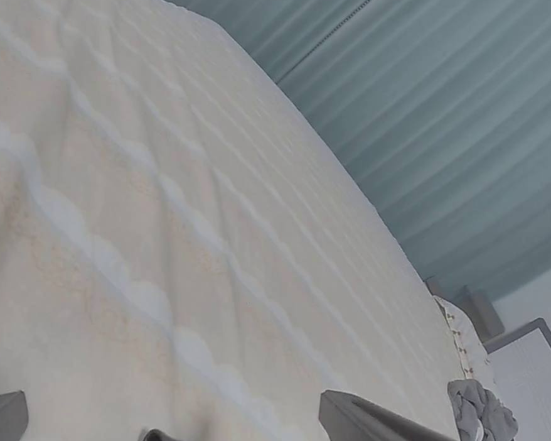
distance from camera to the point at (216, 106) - 39 centimeters
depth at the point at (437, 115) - 144 centimeters
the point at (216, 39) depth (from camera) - 82 centimeters
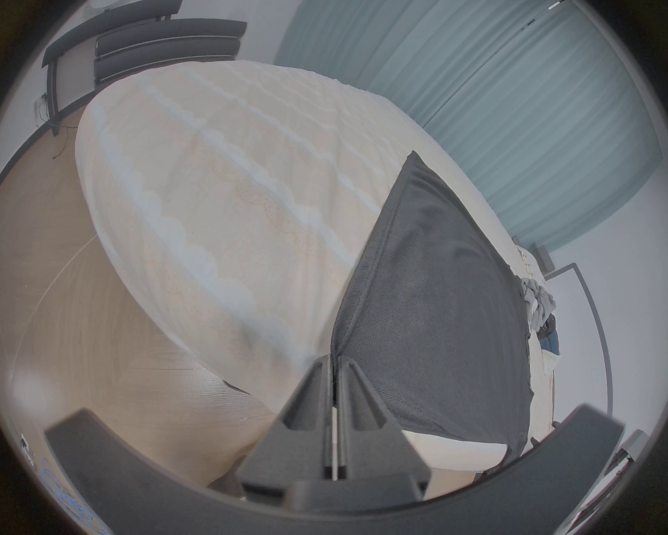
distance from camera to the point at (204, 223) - 9 centimeters
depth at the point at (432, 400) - 13 centimeters
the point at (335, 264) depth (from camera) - 13 centimeters
